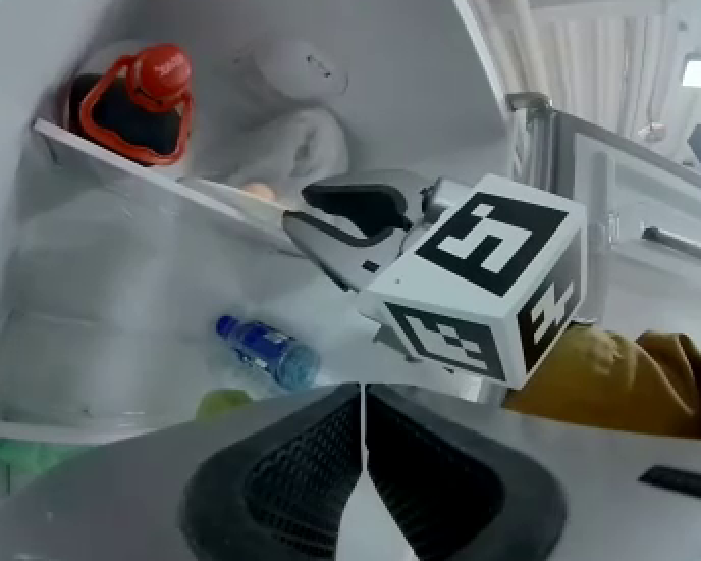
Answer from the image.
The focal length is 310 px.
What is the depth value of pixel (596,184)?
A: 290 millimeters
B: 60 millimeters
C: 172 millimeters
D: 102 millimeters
A
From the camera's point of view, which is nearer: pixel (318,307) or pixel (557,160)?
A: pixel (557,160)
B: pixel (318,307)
A
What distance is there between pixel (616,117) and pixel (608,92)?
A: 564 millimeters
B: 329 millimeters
B
